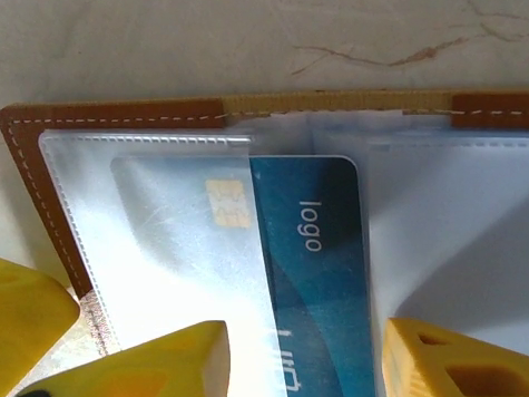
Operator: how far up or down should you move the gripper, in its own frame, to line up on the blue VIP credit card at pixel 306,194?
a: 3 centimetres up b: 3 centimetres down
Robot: a
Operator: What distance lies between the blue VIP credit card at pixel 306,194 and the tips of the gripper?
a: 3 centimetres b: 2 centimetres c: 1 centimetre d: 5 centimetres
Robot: a
